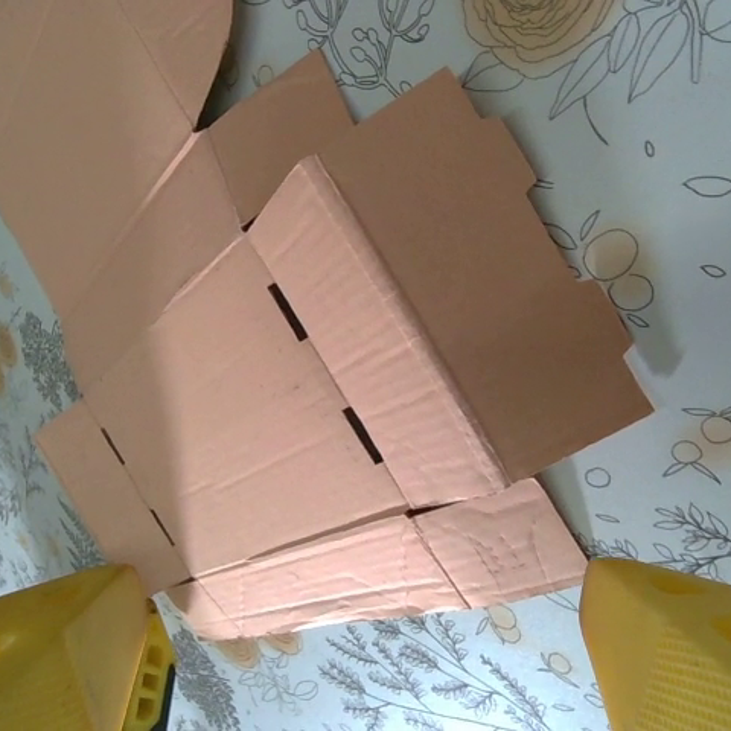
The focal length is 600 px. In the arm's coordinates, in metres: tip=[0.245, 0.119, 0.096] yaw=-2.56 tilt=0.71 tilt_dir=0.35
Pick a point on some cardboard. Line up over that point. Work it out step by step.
Cardboard: pixel (329, 392)
Spot straight below the gripper: (545, 445)
Error right in the picture ≈ -0.065 m
Error up in the picture ≈ 0.001 m
Picture right, in the arm's axes = (cos(yaw), sin(yaw)) = (cos(-2.56), sin(-2.56)) = (-0.836, -0.549)
Picture up, in the arm's axes = (-sin(yaw), cos(yaw)) = (0.549, -0.836)
Move = error right × picture right + error up × picture up = -0.065 × (-0.836, -0.549) + 0.001 × (0.549, -0.836) = (0.055, 0.035) m
Target = tip + move = (0.245, 0.119) + (0.055, 0.035) = (0.300, 0.154) m
Length of the move = √(0.055² + 0.035²) = 0.065 m
Already lined up (within 0.02 m)? 0.065 ≥ 0.02, so no
